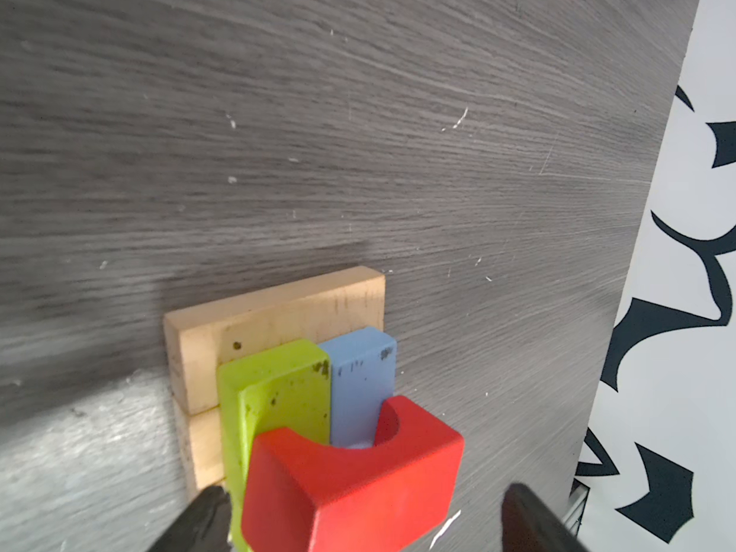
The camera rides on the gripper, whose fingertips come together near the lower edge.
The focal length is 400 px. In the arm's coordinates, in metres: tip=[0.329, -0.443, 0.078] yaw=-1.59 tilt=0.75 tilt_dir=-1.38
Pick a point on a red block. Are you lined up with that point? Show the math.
Red block: at (350, 497)
Where the gripper would land if lowered vertically: (356, 510)
Error right in the image ≈ -0.001 m
Error up in the image ≈ 0.004 m
Image right, in the arm's axes = (cos(yaw), sin(yaw)) = (cos(-1.59), sin(-1.59)) = (-0.019, -1.000)
Image up, in the arm's axes = (-sin(yaw), cos(yaw)) = (1.000, -0.019)
Move = error right · image right + error up · image up = -0.001 · (-0.019, -1.000) + 0.004 · (1.000, -0.019) = (0.004, 0.001) m
New position = tip + move = (0.329, -0.443) + (0.004, 0.001) = (0.333, -0.442) m
Length of the move = √(0.004² + 0.001²) = 0.004 m
Lined up (within 0.02 m)? 0.004 < 0.02, so yes
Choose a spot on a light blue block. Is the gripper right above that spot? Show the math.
Light blue block: at (356, 380)
Where the gripper would land if lowered vertically: (356, 510)
Error right in the image ≈ 0.027 m
Error up in the image ≈ 0.009 m
Image right, in the arm's axes = (cos(yaw), sin(yaw)) = (cos(-1.59), sin(-1.59)) = (-0.019, -1.000)
Image up, in the arm's axes = (-sin(yaw), cos(yaw)) = (1.000, -0.019)
Move = error right · image right + error up · image up = 0.027 · (-0.019, -1.000) + 0.009 · (1.000, -0.019) = (0.008, -0.027) m
New position = tip + move = (0.329, -0.443) + (0.008, -0.027) = (0.337, -0.470) m
Length of the move = √(0.008² + (-0.027)²) = 0.028 m
Lined up (within 0.02 m)? 0.028 ≥ 0.02, so no
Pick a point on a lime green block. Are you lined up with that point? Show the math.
Lime green block: at (282, 398)
Where the gripper would land if lowered vertically: (356, 510)
Error right in the image ≈ 0.000 m
Error up in the image ≈ 0.014 m
Image right, in the arm's axes = (cos(yaw), sin(yaw)) = (cos(-1.59), sin(-1.59)) = (-0.019, -1.000)
Image up, in the arm's axes = (-sin(yaw), cos(yaw)) = (1.000, -0.019)
Move = error right · image right + error up · image up = 0.000 · (-0.019, -1.000) + 0.014 · (1.000, -0.019) = (0.014, 0.000) m
New position = tip + move = (0.329, -0.443) + (0.014, 0.000) = (0.343, -0.443) m
Length of the move = √(0.014² + 0.000²) = 0.014 m
Lined up (within 0.02 m)? 0.014 < 0.02, so yes
